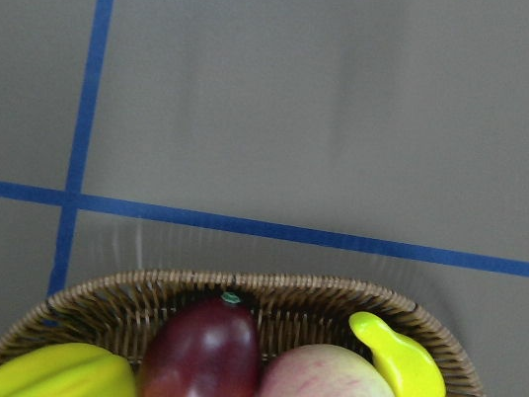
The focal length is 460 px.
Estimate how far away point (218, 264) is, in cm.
29.3
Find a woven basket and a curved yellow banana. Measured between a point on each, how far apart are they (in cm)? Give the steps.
Woven basket: pixel (112, 312), depth ≈ 26.3 cm
Curved yellow banana: pixel (406, 364), depth ≈ 24.4 cm
Difference in the image plane ≈ 16.3 cm
Depth difference = 26.3 - 24.4 = 1.9 cm
Distance = √(difference in the image plane² + depth difference²) = √(16.3² + 1.9²) = 16.4 cm
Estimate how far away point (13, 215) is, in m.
0.28
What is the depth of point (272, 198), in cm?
29.2
